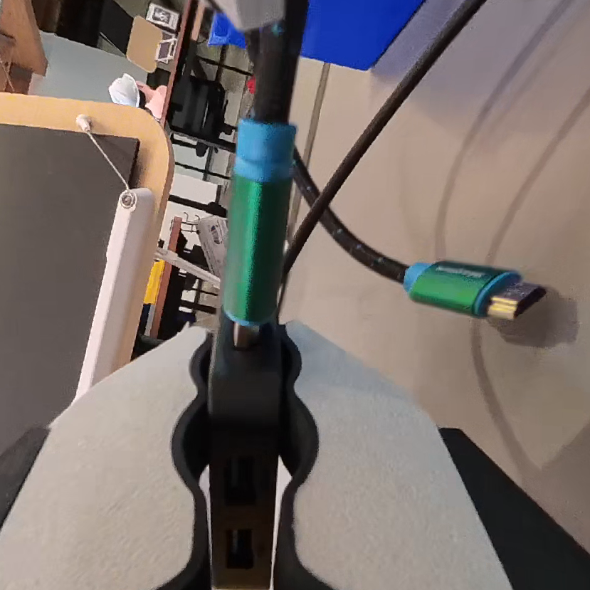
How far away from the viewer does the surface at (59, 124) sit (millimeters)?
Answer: 457 millimeters or so.
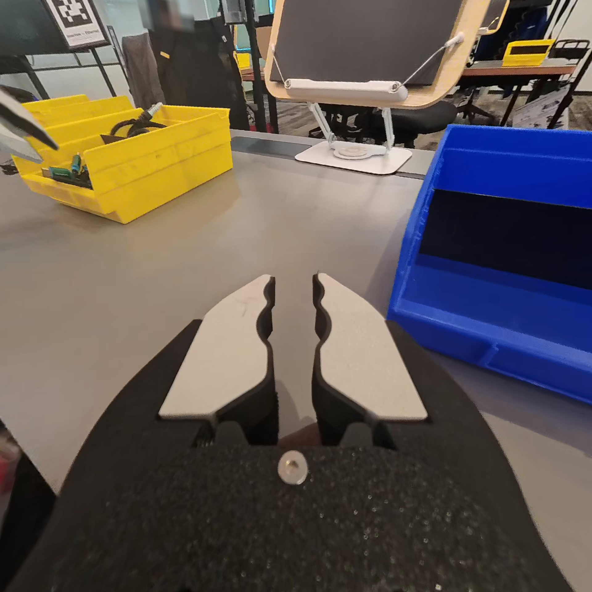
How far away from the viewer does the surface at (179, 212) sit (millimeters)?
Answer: 403 millimeters or so.
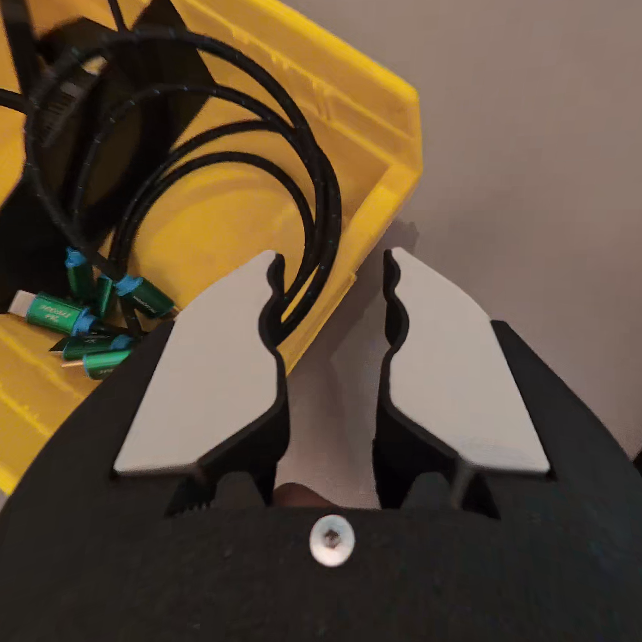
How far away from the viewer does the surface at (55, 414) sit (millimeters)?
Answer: 190 millimeters or so.
